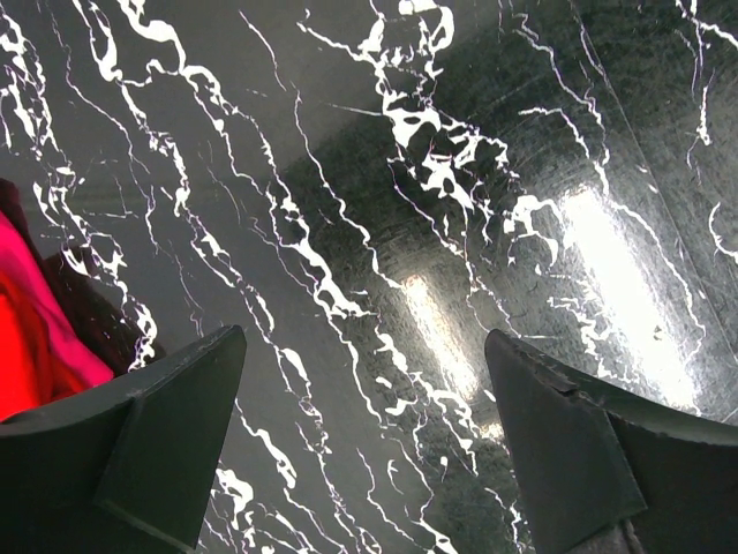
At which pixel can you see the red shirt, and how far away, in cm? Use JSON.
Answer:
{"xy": [29, 369], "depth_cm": 32.1}

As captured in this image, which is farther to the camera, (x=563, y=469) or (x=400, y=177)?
(x=400, y=177)

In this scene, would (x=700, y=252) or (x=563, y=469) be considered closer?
(x=563, y=469)

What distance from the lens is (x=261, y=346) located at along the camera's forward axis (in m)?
0.322

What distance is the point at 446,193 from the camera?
0.263 metres

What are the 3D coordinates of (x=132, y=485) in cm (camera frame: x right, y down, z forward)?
(-4.3, 3.7, 8.1)

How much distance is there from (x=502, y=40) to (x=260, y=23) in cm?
14.3

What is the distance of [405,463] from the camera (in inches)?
12.37

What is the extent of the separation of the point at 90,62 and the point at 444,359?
1.023 ft

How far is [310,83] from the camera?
269 mm

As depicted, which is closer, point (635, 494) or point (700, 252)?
point (635, 494)

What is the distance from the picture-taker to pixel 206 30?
0.278 m

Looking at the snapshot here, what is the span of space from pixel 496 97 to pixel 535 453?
0.653 feet

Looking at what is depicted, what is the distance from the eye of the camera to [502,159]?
25.1cm

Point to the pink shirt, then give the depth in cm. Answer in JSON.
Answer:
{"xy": [23, 271], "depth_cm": 35.2}

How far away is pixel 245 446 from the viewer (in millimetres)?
348

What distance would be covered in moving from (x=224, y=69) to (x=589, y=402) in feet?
0.931

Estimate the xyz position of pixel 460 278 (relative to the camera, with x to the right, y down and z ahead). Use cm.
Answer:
(5.4, -0.2, 27.3)

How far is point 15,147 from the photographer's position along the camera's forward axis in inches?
13.34
